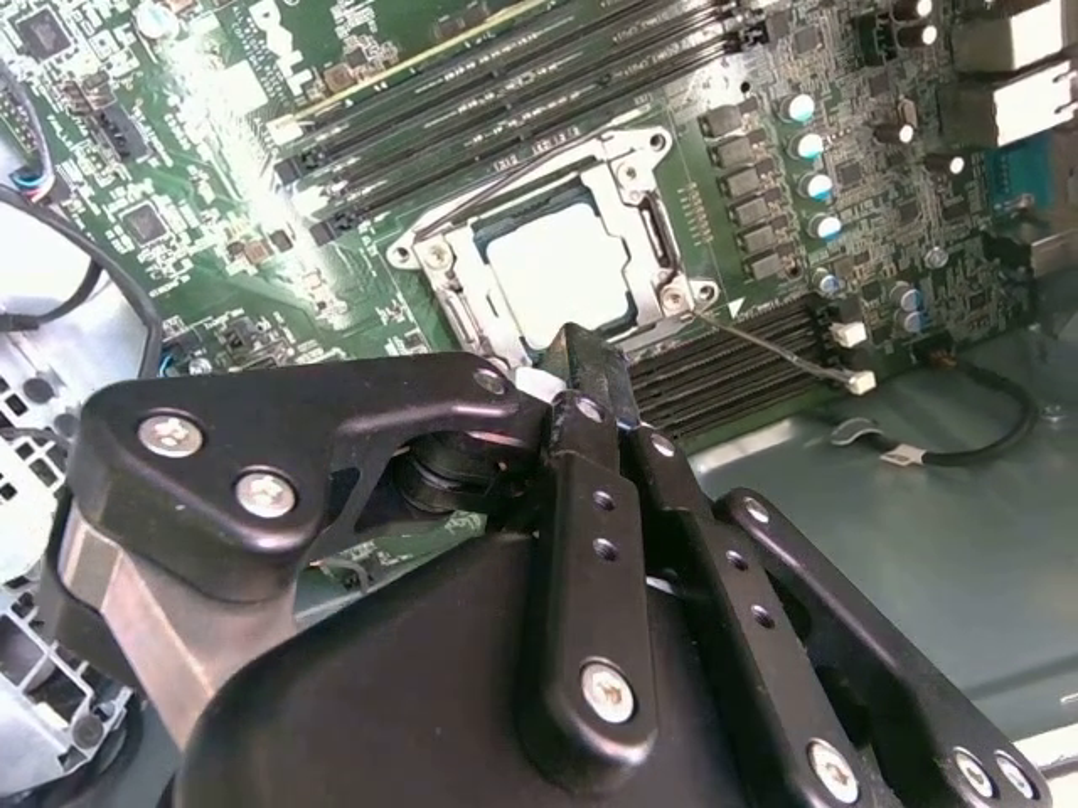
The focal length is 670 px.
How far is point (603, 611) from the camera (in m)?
0.073
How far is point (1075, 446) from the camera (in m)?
0.201
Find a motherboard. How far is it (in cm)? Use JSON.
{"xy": [327, 180], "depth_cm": 21.3}
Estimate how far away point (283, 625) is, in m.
0.070
